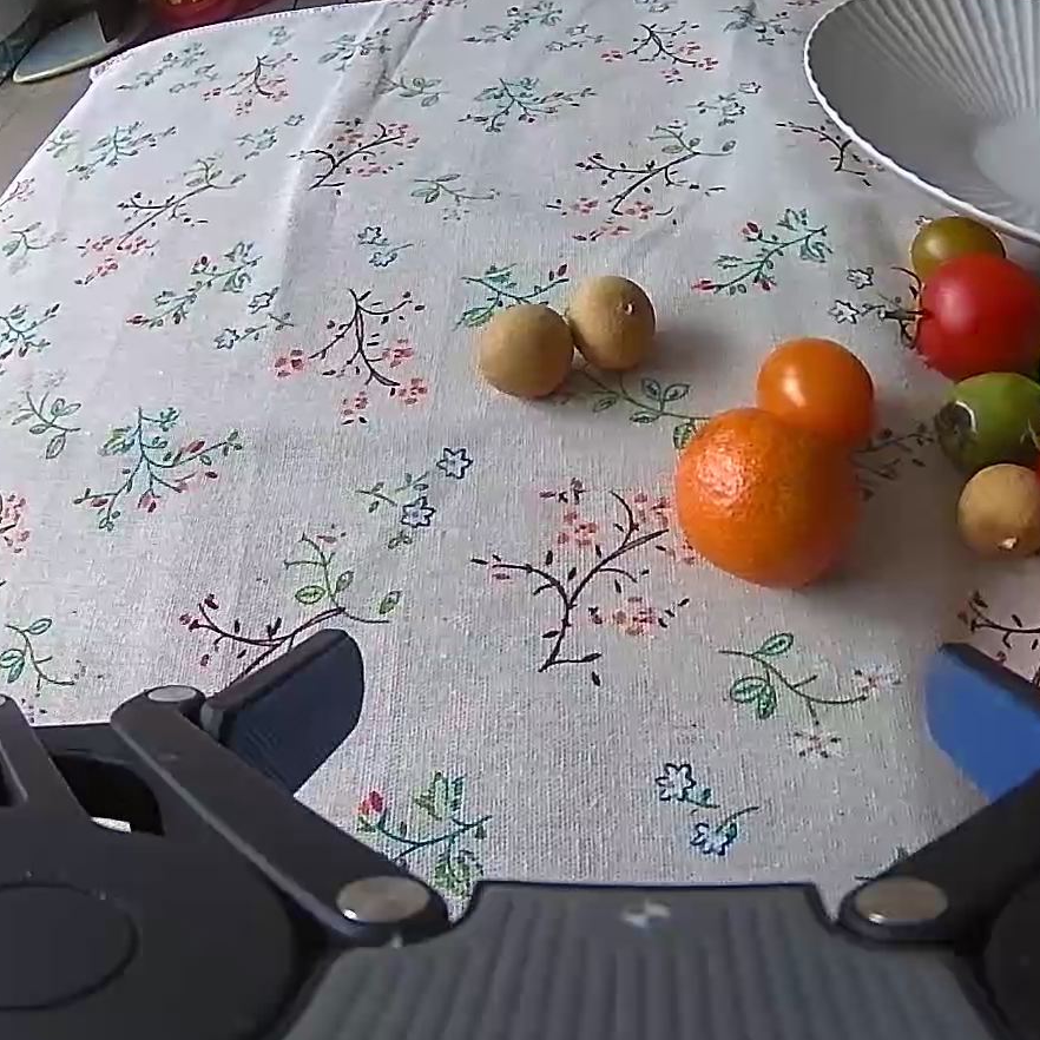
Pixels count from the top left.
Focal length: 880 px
Input: If the smaller orange tomato at <811, 383> is tapped gently on its left side as the camera sees it, so it shifts a bit, are the red tomato at <981, 309> and the smaller orange tomato at <811, 383> further apart or closer together afterwards?
[A] closer together
[B] further apart
Output: [A] closer together
Input: Would the smaller orange tomato at <811, 383> be in the half of this photo touching the neighbouring image if the neighbour went on the right?
[A] no
[B] yes
Output: [B] yes
Input: If you tore the picture into two strips with a vertical tear separating the large orange at <765, 494> from the red tomato at <981, 309>, which strip would the red tomato at <981, 309> be on, the right or left strip?
[A] left
[B] right
Output: [B] right
Input: If you slide a sheet of paper down over the printed photo from its top edge, which of the red tomato at <981, 309> or the large orange at <765, 494> gets hidden first?
[A] the red tomato
[B] the large orange
Output: [A] the red tomato
Input: In a top-to-bottom list of what's in the photo, would the red tomato at <981, 309> be placed ahead of the large orange at <765, 494>?
[A] yes
[B] no
Output: [A] yes
